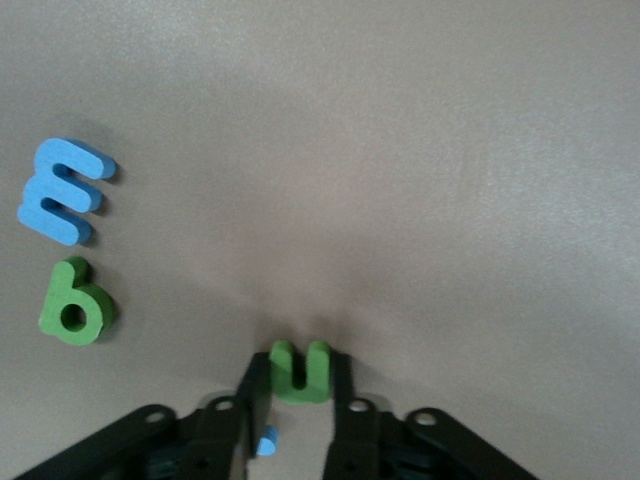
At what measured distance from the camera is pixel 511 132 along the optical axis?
5.27 inches

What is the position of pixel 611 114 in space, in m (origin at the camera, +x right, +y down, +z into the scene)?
(0.098, -0.044, 0.131)

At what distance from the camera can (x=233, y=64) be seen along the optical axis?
134 mm

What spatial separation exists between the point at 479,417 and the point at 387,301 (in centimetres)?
6.4

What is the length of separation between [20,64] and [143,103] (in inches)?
1.78

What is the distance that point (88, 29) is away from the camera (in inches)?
5.25

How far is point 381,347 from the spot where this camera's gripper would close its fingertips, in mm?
41

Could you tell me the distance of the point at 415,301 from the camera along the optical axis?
0.149 m

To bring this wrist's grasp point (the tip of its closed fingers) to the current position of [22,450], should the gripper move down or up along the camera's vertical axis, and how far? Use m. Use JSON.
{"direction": "down", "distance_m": 0.030}

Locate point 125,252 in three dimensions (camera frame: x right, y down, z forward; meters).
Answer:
(-0.077, 0.003, 0.151)

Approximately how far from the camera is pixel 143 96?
137 millimetres

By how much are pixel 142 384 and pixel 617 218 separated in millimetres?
197

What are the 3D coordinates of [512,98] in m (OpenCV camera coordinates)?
(0.065, -0.050, 0.131)

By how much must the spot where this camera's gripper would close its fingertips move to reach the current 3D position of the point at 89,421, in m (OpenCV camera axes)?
(-0.092, 0.015, 0.004)

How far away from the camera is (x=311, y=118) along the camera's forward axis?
0.136m

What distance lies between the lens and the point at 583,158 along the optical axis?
0.135 m

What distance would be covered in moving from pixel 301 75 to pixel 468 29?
0.057 metres

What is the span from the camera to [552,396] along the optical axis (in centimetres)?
15.5

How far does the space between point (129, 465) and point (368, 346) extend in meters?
0.089

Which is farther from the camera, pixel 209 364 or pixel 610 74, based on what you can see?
pixel 209 364

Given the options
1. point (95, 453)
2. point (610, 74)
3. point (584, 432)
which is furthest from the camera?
point (584, 432)

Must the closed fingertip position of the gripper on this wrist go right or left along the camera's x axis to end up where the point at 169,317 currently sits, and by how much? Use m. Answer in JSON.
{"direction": "left", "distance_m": 0.052}

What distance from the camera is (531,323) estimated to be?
14.9cm

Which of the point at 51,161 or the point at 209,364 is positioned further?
the point at 209,364

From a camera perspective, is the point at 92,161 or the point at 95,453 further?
the point at 92,161

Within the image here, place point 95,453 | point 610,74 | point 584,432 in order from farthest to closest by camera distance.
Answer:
point 584,432 > point 610,74 > point 95,453

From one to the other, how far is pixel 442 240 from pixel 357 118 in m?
0.054
